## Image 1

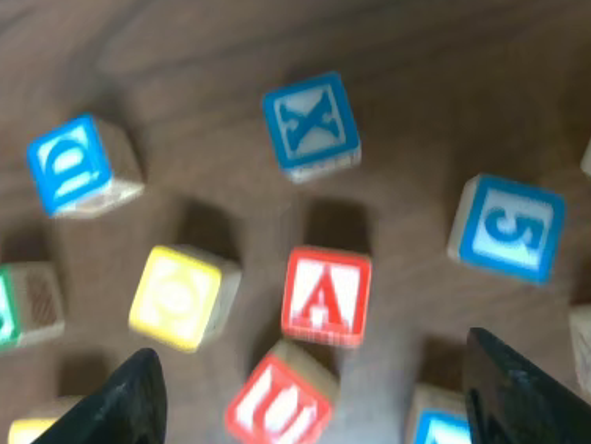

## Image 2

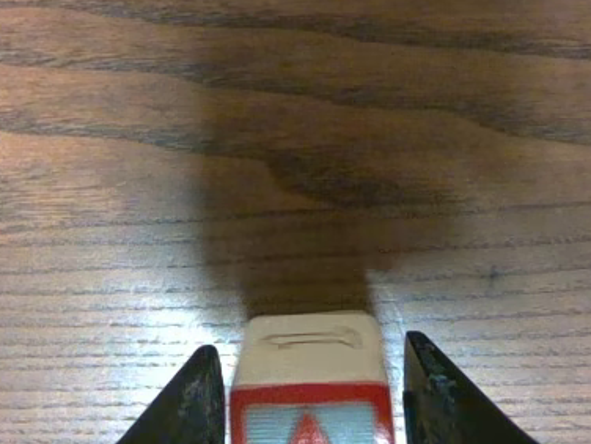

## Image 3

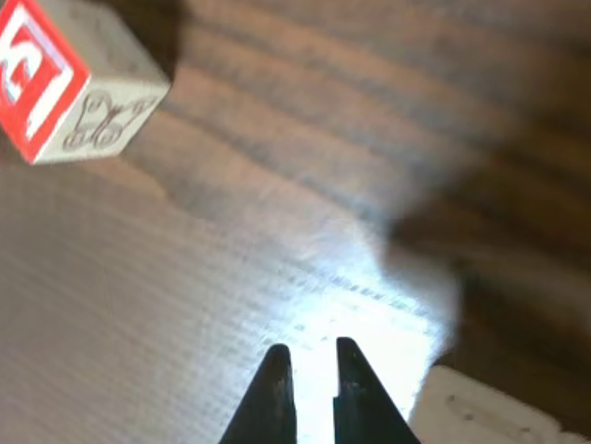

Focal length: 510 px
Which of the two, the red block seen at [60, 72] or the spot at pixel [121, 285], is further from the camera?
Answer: spot at pixel [121, 285]
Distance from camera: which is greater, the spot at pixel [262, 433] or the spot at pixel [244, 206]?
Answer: spot at pixel [244, 206]
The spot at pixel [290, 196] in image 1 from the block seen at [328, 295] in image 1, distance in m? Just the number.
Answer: 0.052
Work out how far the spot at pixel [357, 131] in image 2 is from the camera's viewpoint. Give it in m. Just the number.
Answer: 0.109
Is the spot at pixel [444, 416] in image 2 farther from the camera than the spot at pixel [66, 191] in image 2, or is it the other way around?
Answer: spot at pixel [66, 191] in image 2
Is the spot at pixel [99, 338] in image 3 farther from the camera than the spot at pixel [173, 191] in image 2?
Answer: Yes
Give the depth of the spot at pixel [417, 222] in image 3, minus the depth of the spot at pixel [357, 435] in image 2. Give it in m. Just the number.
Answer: 0.033
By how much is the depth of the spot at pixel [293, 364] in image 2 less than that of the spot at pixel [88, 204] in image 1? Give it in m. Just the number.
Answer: 0.121
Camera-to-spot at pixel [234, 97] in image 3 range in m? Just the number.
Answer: 0.128
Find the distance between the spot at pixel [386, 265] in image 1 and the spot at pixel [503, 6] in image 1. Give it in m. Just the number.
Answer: 0.118
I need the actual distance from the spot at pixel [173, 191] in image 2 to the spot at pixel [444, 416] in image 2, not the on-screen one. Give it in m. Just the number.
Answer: 0.072
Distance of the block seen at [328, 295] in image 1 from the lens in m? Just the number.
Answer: 0.183
